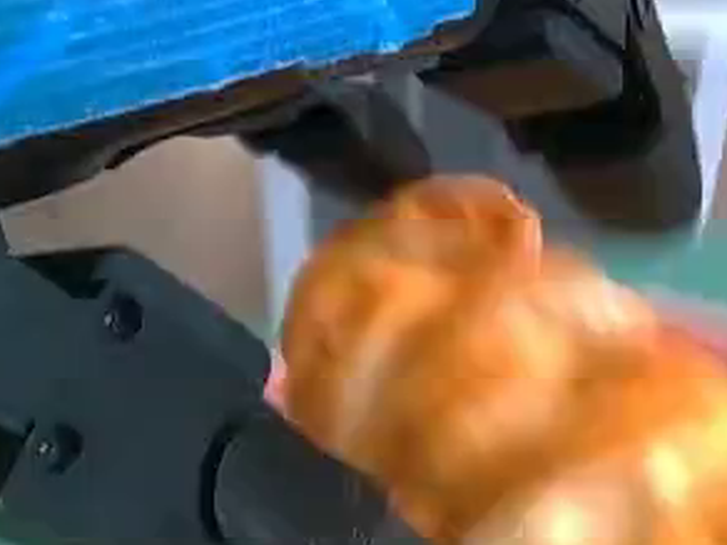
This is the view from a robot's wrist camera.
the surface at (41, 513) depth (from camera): 7.8cm
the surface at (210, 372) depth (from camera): 9.1cm
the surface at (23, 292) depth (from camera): 7.9cm
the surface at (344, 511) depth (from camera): 10.0cm
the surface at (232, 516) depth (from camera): 9.0cm
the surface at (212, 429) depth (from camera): 9.1cm
